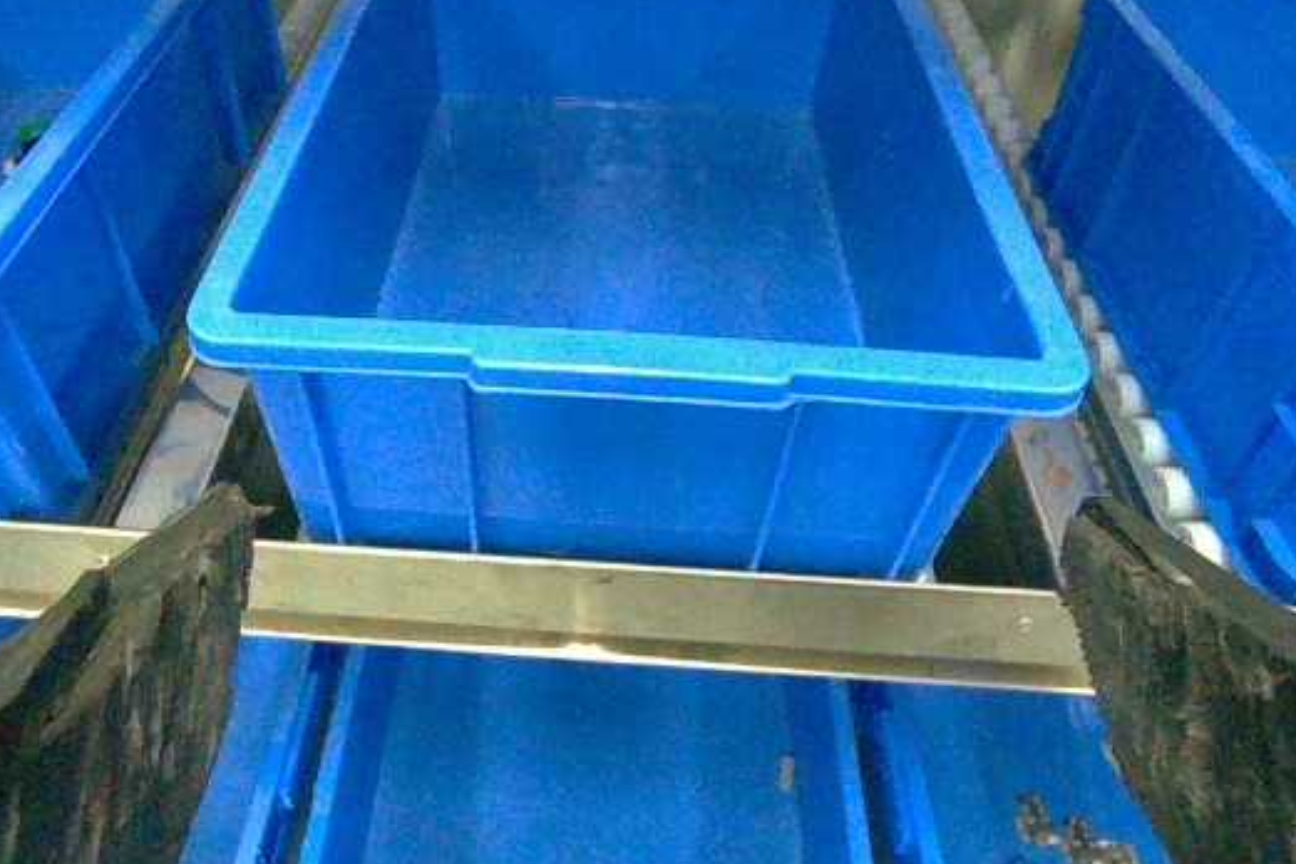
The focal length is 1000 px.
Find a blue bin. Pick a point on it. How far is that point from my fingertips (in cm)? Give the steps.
Where the fingertips would meet: at (641, 510), depth ≈ 10.2 cm
Blue bin: at (624, 252), depth ≈ 68.1 cm
Forward = object depth − fingertip depth = 68.1 − 10.2 = 57.9 cm
Right of the fingertips ≈ 3.9 cm
Down from the fingertips ≈ -5.5 cm
Distance = √(forward² + right² + down²) = √(57.9² + 3.9² + (-5.5)²) = 58.3 cm
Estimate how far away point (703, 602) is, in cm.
43.1
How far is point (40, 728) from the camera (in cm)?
6.8
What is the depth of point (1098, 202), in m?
0.626
